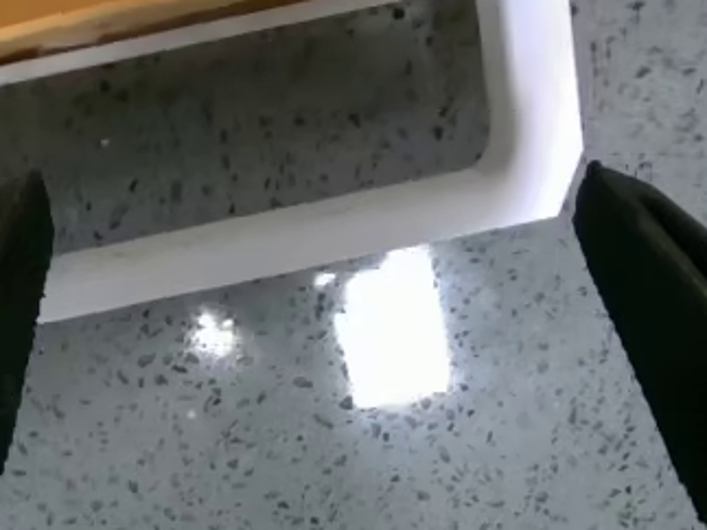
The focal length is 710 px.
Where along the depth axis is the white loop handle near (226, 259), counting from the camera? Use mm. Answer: Approx. 159 millimetres.
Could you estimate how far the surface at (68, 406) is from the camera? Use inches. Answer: Approx. 7.5 inches.
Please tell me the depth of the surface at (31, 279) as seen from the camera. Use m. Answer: Approx. 0.103 metres.
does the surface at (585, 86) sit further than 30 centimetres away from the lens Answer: No.
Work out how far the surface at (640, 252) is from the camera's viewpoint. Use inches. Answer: Approx. 4.2 inches.
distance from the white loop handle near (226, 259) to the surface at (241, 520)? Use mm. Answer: Approx. 89 millimetres.
